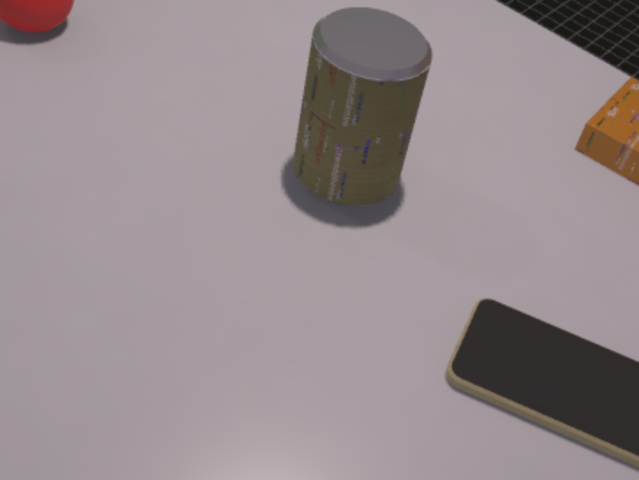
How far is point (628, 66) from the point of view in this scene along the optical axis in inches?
95.57

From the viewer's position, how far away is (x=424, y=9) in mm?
799

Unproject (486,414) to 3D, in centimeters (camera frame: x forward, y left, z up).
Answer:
(50.0, -9.4, -9.9)

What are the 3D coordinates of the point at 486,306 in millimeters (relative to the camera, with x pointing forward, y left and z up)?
(547, -103, -41)

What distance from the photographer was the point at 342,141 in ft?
1.846

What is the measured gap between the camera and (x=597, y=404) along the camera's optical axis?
0.505 metres

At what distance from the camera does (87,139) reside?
2.014ft

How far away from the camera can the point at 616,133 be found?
66.4 cm

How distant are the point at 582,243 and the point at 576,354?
111mm

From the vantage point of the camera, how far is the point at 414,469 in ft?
1.539

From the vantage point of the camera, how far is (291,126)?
2.151ft

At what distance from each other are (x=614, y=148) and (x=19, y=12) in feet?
1.434

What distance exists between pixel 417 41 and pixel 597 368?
227mm

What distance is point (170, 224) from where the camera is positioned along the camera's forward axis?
0.570 meters

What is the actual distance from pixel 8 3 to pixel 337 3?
0.872 feet

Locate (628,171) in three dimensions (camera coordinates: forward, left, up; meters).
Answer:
(0.668, -0.234, 0.052)
